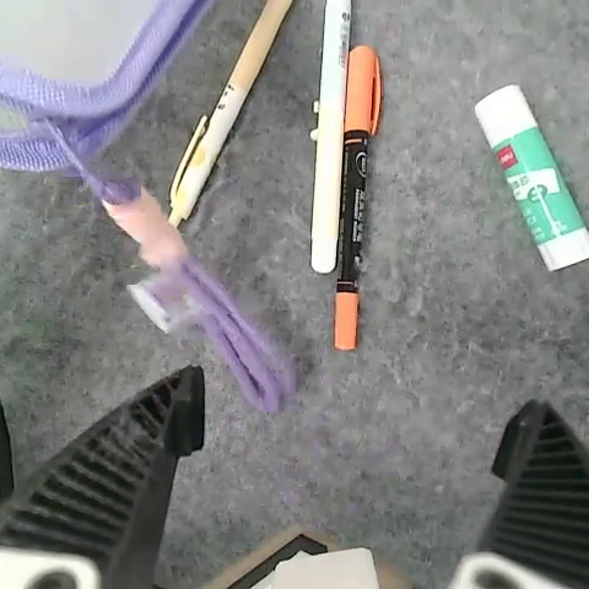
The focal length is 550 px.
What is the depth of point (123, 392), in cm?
26.9
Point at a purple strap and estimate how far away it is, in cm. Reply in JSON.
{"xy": [228, 324], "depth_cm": 26.6}
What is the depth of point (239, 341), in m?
0.265
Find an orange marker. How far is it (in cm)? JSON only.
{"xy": [352, 184], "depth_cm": 25.6}
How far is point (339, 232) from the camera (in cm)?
25.9
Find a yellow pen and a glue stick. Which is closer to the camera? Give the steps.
Yellow pen: at (228, 103), depth ≈ 27.0 cm
Glue stick: at (534, 178), depth ≈ 23.8 cm
Compare the depths: 23.8 < 27.0
Answer: glue stick
